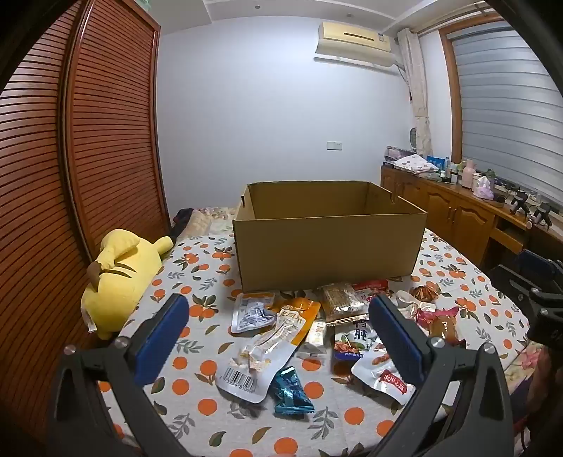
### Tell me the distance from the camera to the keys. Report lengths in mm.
The camera can't see the keys from here.

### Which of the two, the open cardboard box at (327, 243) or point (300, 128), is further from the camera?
Point (300, 128) is further.

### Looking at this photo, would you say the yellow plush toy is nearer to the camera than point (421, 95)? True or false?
True

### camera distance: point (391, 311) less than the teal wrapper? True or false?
True

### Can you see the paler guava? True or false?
False

